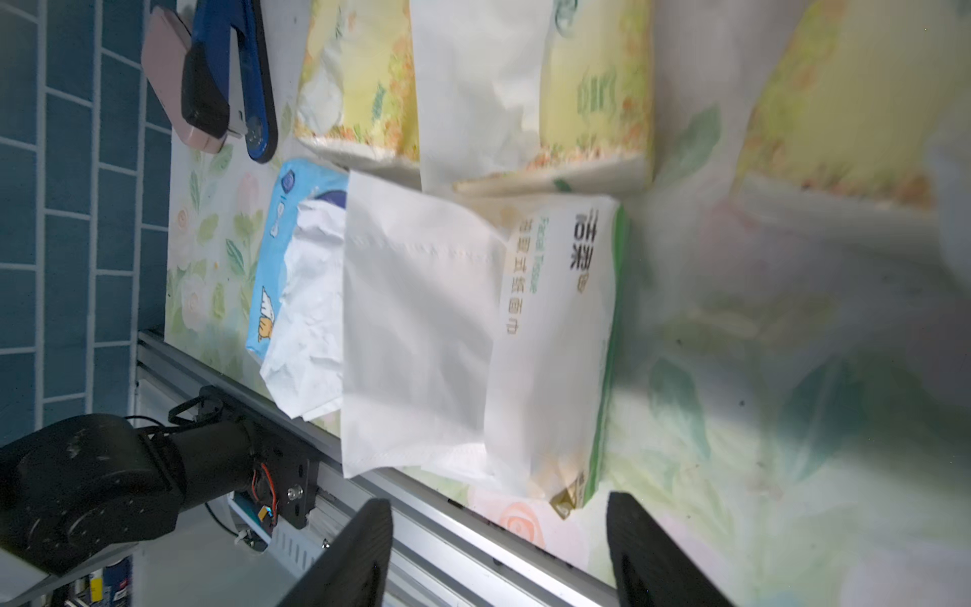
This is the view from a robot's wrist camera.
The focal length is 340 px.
The gap between the jaw tips and the white tissue sheet seen at <477, 43> is about 173 mm.
